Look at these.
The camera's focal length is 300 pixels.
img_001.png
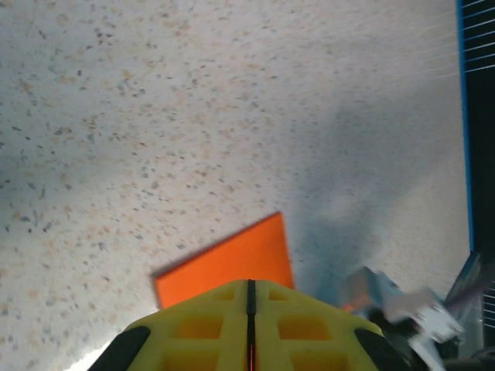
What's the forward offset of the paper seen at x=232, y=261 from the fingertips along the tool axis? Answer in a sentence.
Along the tool axis, the paper seen at x=232, y=261 sits beyond the tool tip by 7.5 centimetres.
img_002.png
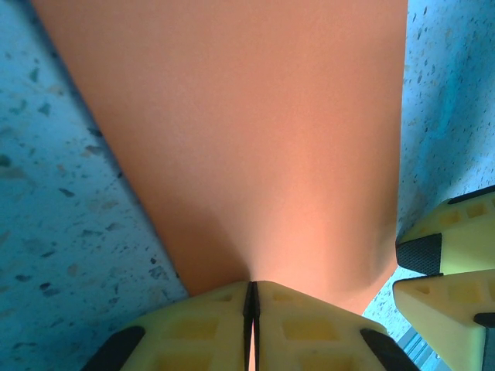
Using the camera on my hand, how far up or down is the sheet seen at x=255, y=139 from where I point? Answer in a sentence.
For the arm to point straight at the sheet seen at x=255, y=139, its up/down shift in the gripper's own frame is 4.9 centimetres up.
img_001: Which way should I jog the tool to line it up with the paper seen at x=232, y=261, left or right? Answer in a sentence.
To grasp the paper seen at x=232, y=261, the jaws have to slide left.
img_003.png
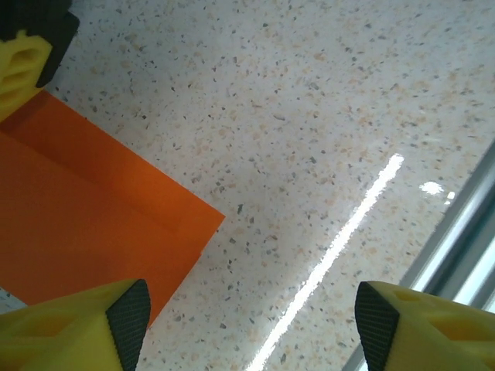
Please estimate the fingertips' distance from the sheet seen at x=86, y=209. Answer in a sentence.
The gap from the gripper tips to the sheet seen at x=86, y=209 is around 11.4 centimetres.
